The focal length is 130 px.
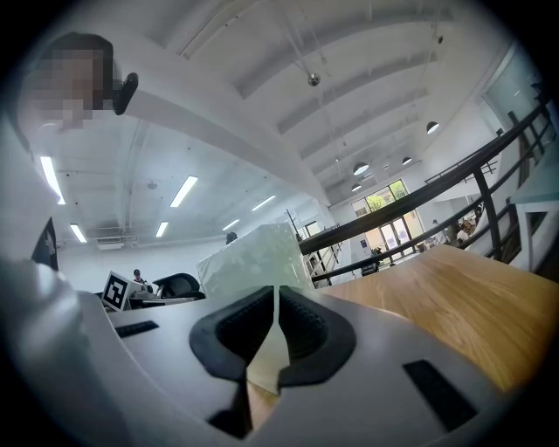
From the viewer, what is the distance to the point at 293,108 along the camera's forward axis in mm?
2652

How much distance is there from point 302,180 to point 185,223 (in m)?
5.26

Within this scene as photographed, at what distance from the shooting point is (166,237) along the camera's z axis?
15.892ft

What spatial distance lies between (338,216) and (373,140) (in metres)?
4.45

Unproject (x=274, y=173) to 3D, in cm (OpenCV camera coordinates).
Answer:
(-4.1, -83.5, 216.4)

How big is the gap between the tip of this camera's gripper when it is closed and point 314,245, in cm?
72.4

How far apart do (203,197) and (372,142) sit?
284.50 inches

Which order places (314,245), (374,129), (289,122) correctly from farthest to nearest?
(374,129)
(289,122)
(314,245)

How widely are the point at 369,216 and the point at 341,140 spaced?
4.96 m

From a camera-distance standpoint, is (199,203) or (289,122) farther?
(199,203)

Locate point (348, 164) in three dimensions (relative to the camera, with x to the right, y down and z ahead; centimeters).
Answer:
(355.3, -286.8, 577.3)

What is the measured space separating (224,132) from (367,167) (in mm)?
4053

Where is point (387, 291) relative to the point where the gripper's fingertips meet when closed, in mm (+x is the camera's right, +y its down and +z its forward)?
(399, 192, 252)

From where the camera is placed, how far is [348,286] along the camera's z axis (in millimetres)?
536

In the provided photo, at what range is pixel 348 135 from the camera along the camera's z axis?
395.8cm

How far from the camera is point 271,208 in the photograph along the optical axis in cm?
675.7

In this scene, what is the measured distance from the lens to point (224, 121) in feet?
3.58

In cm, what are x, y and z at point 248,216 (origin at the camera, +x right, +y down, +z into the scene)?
(-162.2, -36.0, 738.4)

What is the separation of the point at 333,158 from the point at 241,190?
4.21 m

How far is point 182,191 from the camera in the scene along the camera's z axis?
2511 millimetres

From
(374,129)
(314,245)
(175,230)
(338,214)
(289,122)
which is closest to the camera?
(314,245)

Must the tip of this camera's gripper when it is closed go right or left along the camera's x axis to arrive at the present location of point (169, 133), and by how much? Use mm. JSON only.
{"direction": "left", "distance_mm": 2131}

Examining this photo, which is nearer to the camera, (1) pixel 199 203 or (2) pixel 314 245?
(2) pixel 314 245

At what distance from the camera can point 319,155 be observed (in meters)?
4.74

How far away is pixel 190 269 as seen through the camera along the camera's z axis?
521.4 cm

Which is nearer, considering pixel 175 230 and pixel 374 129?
pixel 374 129

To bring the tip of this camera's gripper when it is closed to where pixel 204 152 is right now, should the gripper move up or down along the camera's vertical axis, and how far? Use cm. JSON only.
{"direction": "up", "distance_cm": 181.3}
